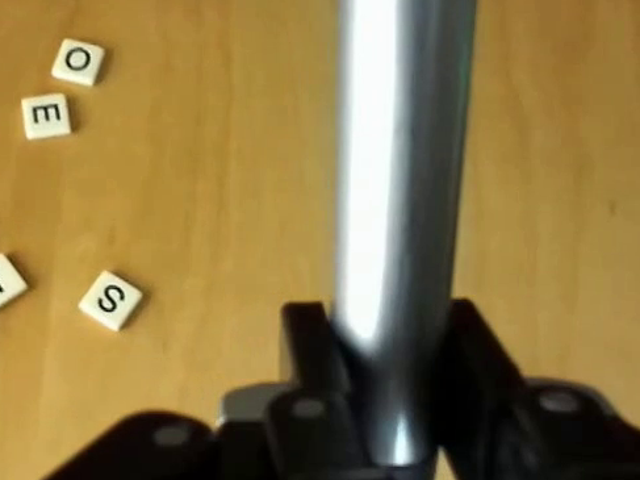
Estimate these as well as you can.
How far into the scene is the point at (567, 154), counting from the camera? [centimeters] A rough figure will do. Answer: About 44 centimeters.
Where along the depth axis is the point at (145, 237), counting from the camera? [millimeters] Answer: Roughly 392 millimeters.
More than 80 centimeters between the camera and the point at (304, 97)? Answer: no
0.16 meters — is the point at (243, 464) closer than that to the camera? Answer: yes
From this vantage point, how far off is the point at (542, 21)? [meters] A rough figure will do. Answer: 0.46 meters or so.
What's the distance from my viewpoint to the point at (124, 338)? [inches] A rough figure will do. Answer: The depth is 15 inches.
